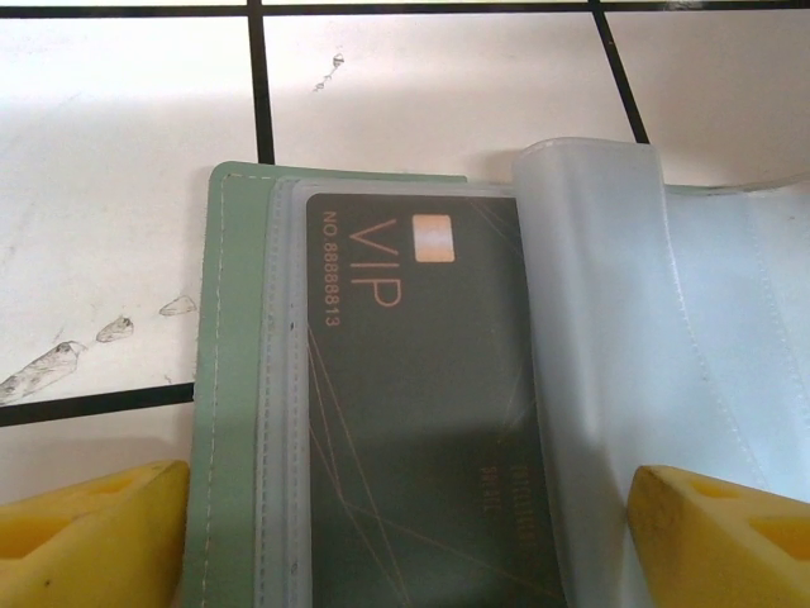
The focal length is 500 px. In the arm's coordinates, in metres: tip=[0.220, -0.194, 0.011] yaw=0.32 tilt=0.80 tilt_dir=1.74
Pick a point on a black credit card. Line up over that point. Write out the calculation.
Black credit card: pixel (432, 516)
Going straight down, the gripper lands at: (410, 489)
Gap right in the image: about 0.004 m
Gap up in the image: about -0.006 m
Image right, in the arm's axes = (cos(yaw), sin(yaw)) = (cos(0.32), sin(0.32)) = (0.949, 0.315)
Image up, in the arm's axes = (-sin(yaw), cos(yaw)) = (-0.315, 0.949)
Move = gap right * image right + gap up * image up = 0.004 * (0.949, 0.315) + (-0.006) * (-0.315, 0.949) = (0.006, -0.004) m
Goal = tip + move = (0.220, -0.194) + (0.006, -0.004) = (0.226, -0.198) m
Length of the move = sqrt(0.006^2 + (-0.004)^2) = 0.007 m
Lined up before moving (within 0.02 m)? 0.007 < 0.02, so yes
